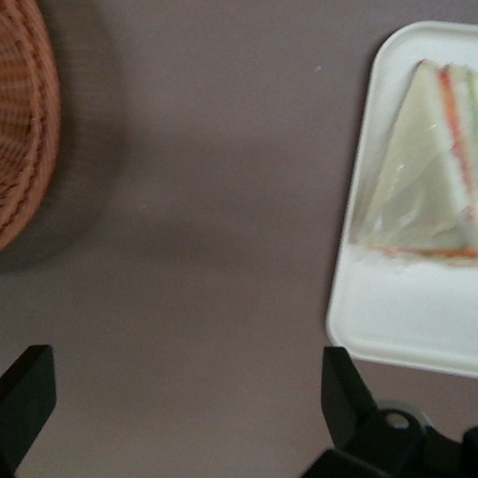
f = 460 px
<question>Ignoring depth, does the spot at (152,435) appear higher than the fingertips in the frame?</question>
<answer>No.</answer>
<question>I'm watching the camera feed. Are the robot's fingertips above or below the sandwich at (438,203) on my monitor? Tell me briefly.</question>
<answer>The robot's fingertips appear below the sandwich at (438,203) in the image.</answer>
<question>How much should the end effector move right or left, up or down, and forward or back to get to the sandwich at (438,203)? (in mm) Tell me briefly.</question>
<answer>It's 167 mm right, 27 mm up and 172 mm forward.</answer>
